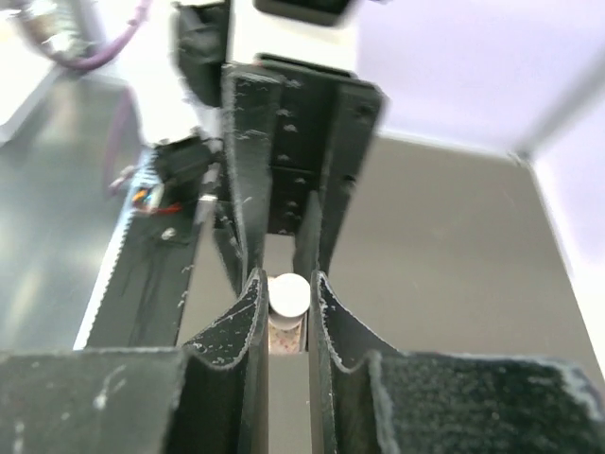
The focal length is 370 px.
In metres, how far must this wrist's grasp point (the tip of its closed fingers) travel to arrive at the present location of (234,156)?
0.060

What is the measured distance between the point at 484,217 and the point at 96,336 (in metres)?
0.726

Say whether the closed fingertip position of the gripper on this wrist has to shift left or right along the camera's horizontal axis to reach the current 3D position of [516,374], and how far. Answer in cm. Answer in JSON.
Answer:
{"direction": "right", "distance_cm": 2.3}

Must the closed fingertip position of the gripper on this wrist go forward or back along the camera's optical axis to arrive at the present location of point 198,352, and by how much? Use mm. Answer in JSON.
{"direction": "back", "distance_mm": 76}

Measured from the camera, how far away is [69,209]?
58.8 cm

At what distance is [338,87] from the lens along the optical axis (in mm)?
169

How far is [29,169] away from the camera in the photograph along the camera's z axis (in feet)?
1.998

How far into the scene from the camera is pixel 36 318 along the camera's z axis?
499 millimetres

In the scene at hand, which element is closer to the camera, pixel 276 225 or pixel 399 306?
pixel 276 225

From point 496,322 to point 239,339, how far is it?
673 mm

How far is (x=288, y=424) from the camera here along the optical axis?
0.497 metres

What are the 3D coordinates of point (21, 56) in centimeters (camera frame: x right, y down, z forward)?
(-52.0, -32.1, 67.8)

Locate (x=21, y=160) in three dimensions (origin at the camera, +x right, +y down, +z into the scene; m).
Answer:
(-0.472, -0.117, 0.615)

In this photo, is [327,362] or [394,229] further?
[394,229]

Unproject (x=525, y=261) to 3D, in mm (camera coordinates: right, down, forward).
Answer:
(438, 62, 722)

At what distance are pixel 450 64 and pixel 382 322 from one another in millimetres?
524

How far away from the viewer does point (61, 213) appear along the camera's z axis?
1.911ft

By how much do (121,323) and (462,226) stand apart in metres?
0.630

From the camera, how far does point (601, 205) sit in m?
0.714

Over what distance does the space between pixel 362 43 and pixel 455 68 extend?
196mm

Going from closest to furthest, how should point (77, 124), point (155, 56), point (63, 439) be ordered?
point (63, 439) < point (155, 56) < point (77, 124)

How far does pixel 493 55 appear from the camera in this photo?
2.329 ft

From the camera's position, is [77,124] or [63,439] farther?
[77,124]

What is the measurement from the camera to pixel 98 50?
741 millimetres

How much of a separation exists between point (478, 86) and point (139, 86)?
66.1cm

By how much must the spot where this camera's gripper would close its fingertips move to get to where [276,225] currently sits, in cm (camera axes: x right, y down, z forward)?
(-1.2, -2.3, 7.4)

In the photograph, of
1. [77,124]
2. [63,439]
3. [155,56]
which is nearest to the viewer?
[63,439]
